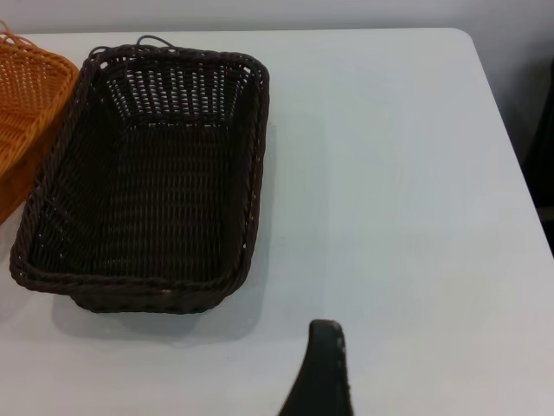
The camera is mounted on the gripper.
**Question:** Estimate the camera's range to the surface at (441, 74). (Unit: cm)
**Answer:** 69.4

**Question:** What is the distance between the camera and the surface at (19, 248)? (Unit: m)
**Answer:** 0.449

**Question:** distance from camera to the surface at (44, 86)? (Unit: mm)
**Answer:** 658

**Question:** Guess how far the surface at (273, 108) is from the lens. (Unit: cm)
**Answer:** 66.5

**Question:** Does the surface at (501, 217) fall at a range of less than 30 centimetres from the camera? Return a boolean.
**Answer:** false

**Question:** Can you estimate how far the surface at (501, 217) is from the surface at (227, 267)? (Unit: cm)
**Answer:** 30.8

